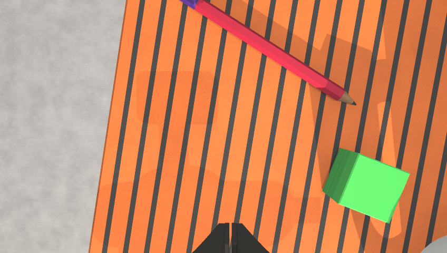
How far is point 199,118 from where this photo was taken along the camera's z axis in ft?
0.68

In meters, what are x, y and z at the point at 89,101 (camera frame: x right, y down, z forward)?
(-0.477, -0.087, 1.086)

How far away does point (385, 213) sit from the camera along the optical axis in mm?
174

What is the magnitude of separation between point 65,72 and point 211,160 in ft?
3.48

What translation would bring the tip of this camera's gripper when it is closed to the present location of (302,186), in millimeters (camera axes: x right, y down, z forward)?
(50, -13, 63)

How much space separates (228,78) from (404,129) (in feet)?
0.40

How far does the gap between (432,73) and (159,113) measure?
0.18 metres

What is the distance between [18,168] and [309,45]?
47.91 inches

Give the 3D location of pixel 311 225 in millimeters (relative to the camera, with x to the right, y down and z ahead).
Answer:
(60, 68, 207)

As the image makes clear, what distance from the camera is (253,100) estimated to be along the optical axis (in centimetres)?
20.5

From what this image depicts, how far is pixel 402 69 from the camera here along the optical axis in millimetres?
202

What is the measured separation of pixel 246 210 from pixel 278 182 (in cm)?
2.9

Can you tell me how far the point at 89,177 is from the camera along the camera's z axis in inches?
43.11

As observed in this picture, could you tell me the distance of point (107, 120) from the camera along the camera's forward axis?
108.7 cm

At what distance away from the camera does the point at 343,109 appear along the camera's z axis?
0.20 m

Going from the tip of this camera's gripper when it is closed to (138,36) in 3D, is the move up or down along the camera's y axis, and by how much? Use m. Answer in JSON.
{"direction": "up", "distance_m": 0.115}

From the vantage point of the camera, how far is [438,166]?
204 mm

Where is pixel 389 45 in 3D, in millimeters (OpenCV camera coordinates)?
(110, -54, 202)

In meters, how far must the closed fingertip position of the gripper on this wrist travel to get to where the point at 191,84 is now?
0.11

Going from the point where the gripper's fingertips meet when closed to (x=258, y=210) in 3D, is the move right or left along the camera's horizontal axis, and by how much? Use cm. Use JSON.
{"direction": "right", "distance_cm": 2.0}

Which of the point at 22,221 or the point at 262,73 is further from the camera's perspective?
the point at 22,221

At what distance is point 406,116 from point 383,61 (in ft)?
0.13

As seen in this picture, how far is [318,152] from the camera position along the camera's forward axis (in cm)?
20.5

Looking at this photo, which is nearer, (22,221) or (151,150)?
(151,150)

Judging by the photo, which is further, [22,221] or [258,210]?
[22,221]
